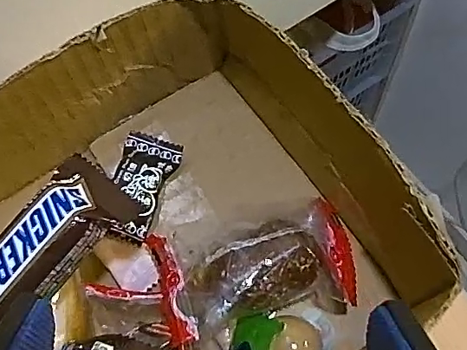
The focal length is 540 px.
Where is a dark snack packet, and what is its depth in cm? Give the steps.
Pixel: (80, 204)
Edges: (15, 218), (70, 274)
Apparent size = √((70 - 15)² + (274 - 218)²) = 78 px
Physical size ≈ 2.8 cm
Depth = focal length · physical size / apparent size = 540 · 2.8 / 78 = 19.4 cm
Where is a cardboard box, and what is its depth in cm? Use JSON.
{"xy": [200, 71], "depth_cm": 26.8}
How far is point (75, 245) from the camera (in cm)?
18.2
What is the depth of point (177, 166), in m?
0.25
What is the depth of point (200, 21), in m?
0.24
